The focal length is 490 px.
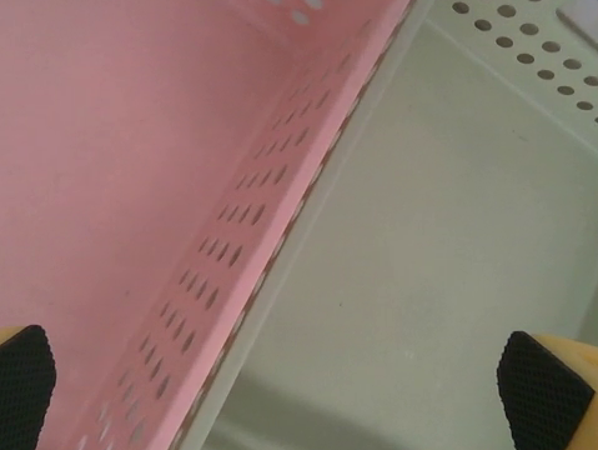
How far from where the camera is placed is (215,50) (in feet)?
0.71

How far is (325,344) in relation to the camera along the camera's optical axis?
0.759 ft

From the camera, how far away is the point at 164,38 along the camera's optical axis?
20.9cm

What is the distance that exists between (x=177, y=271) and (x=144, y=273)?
1.6 centimetres

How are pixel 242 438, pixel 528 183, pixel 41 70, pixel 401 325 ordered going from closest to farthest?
pixel 41 70 → pixel 242 438 → pixel 401 325 → pixel 528 183

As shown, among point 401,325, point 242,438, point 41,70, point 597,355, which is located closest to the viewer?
point 597,355

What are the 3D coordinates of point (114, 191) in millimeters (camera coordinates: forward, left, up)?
(203, 79, 14)

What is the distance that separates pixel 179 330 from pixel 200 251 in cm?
4.0

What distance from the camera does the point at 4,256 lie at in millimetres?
189

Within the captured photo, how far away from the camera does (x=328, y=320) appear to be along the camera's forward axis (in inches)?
9.13

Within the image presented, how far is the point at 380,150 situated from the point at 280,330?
0.323 feet

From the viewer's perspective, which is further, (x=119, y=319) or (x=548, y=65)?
(x=548, y=65)

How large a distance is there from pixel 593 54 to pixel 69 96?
9.40 inches

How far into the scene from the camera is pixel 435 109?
0.821ft

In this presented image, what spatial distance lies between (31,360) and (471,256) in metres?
0.22

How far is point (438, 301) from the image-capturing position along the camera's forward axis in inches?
9.88

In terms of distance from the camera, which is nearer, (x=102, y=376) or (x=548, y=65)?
(x=102, y=376)

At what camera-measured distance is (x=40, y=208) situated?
19.4cm

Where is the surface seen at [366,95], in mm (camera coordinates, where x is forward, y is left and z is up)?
(151, -21, 40)

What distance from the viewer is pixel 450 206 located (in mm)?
252

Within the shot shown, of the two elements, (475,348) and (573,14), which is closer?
(573,14)

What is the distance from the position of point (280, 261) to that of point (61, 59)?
13.6cm

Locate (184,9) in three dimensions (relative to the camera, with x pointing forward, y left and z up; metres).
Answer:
(0.212, 0.052, 0.097)
